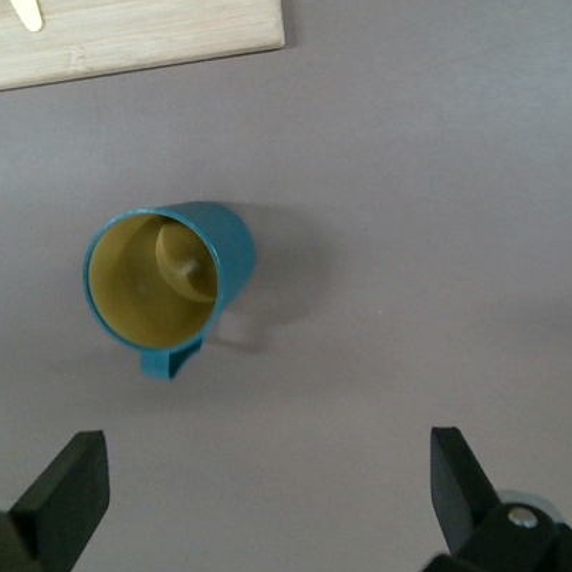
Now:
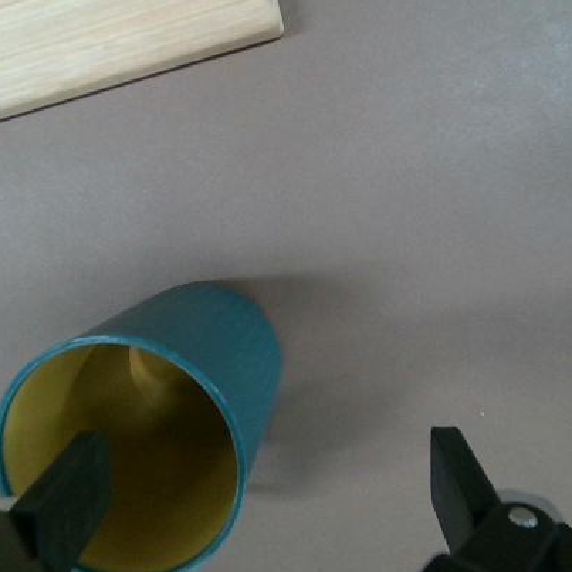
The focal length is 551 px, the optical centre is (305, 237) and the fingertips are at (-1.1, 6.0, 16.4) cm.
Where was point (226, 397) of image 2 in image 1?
[220, 261]
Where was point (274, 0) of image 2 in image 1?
[280, 25]
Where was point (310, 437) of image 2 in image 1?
[265, 313]
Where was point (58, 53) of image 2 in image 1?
[138, 39]
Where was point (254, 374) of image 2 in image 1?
[237, 258]
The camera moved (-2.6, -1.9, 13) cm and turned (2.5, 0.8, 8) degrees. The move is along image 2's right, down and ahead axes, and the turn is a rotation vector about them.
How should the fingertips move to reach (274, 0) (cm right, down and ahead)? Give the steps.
Match in image 1: (280, 25)
Lens distortion: small
Without the rotation = (280, 25) rotated by (-2.5, -0.8, -8) degrees = (246, 58)
Shift in y = 58 - 0 = 58 px
Pixels from centre = 58 - 237 = -179 px
Depth = (focal length * move down - pixels from centre * move ahead) / shift = (551 * (-1.9) - (-179) * 13) / 58 = (-1046.9 - (-2327)) / 58 = 1280.1 / 58 = 22.1 cm
Right of the camera = (x - centre x) * depth / focal length = (274 - 305) * 22.1 / 551 = -1.2 cm
Down from the camera = (y - centre y) * depth / focal length = (0 - 237) * 22.1 / 551 = -9.5 cm
From the fingertips = (right, down, depth) - fingertips = (-1.2, -9.5, 22.1) - (-1.1, 6.0, 16.4) = (-0.1, -15.5, 5.7) cm
Between the fingers? no
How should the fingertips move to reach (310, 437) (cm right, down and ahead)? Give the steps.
Match in image 1: (265, 313)
Lens distortion: small
Without the rotation = (265, 313) rotated by (-2.5, -0.8, -8) degrees = (270, 343)
Shift in y = 343 - 437 = -94 px
Pixels from centre = 343 - 237 = 106 px
Depth = (focal length * move down - pixels from centre * move ahead) / shift = (551 * (-1.9) - 106 * 13) / (-94) = (-1046.9 - 1378) / (-94) = -2424.9 / (-94) = 25.8 cm
Right of the camera = (x - centre x) * depth / focal length = (310 - 305) * 25.8 / 551 = 0.2 cm
Down from the camera = (y - centre y) * depth / focal length = (437 - 237) * 25.8 / 551 = 9.4 cm
From the fingertips = (right, down, depth) - fingertips = (0.2, 9.4, 25.8) - (-1.1, 6.0, 16.4) = (1.3, 3.4, 9.4) cm
Between the fingers? no
